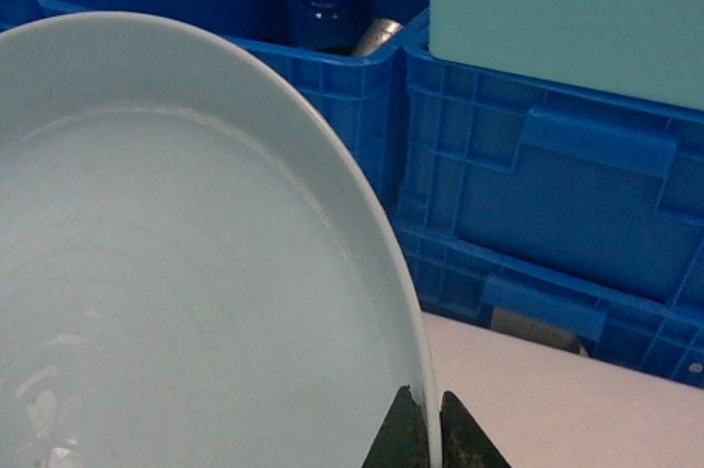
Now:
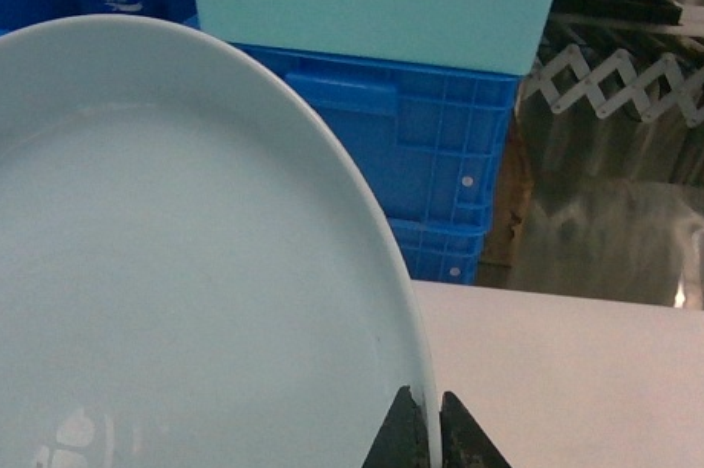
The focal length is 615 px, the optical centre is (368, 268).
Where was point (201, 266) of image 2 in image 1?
moved
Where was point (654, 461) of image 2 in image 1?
out of view
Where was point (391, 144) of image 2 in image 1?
[648, 208]
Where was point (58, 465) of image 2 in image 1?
moved
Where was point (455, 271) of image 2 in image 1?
[695, 368]
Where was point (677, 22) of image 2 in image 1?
out of view
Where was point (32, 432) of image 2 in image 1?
moved
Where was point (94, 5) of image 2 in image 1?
out of view
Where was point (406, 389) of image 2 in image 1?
on the gripper
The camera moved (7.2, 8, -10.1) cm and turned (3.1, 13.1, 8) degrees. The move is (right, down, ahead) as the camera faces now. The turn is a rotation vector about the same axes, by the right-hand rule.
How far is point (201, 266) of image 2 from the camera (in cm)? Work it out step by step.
Same point in image 1: it moved, so can't triangulate
Estimated depth ≈ 12.8 cm
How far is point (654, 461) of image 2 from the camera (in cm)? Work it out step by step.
Same point in image 1: out of view, so can't triangulate
Estimated depth ≈ 47.3 cm
